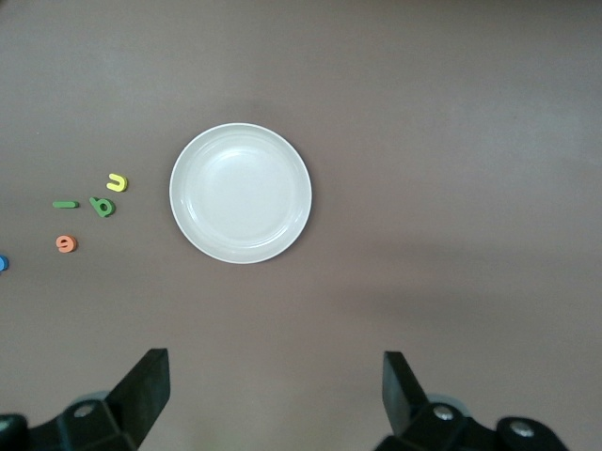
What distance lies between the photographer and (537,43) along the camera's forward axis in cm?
50.2

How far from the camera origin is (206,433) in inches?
24.16

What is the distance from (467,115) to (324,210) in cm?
24.6

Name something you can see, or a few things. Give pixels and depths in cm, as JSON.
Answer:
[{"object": "beige plate", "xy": [242, 192], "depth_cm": 53.1}]

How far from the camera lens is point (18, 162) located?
520mm

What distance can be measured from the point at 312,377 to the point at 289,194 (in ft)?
0.989

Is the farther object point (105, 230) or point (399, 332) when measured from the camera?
point (399, 332)

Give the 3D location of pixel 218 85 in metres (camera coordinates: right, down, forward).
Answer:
(-0.118, -0.197, 0.505)

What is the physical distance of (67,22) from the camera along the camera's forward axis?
1.594 ft

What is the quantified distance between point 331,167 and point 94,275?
1.307 feet

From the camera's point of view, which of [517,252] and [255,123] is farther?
[517,252]

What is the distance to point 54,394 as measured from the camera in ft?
1.953

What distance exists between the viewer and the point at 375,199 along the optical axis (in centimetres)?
54.0

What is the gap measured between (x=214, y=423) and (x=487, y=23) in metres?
0.742

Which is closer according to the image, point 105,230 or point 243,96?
point 243,96

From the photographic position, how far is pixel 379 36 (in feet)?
1.628

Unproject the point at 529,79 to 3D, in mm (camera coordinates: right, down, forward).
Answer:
(320, -209, 511)

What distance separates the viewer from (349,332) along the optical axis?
57.9 centimetres
